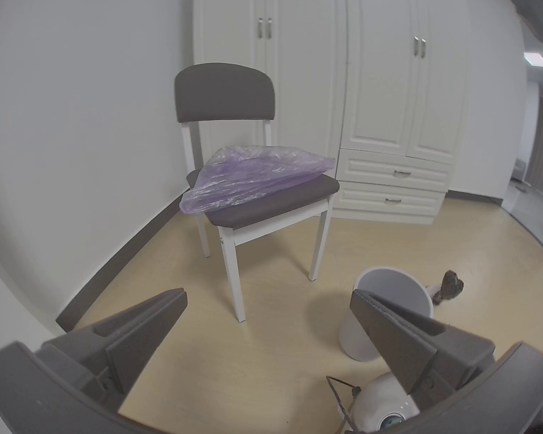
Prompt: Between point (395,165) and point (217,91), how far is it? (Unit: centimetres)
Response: 97.1 centimetres.

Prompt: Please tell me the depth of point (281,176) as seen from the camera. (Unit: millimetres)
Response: 426 millimetres.

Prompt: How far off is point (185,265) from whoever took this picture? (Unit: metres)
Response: 0.790 metres.

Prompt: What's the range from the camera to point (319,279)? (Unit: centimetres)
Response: 75.3 centimetres.

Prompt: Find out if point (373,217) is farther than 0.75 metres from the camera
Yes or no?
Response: Yes.

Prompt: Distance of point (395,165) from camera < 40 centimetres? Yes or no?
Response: No.

